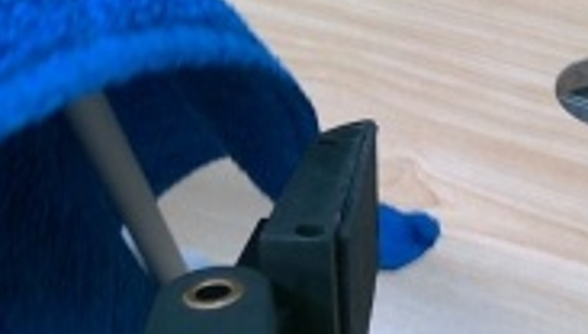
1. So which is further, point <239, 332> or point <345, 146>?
point <345, 146>
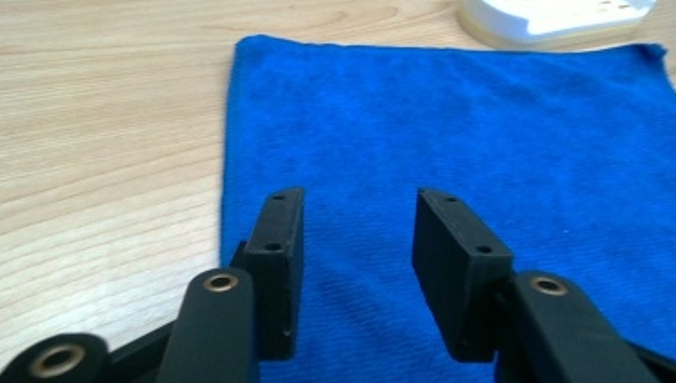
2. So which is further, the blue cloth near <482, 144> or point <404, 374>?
the blue cloth near <482, 144>
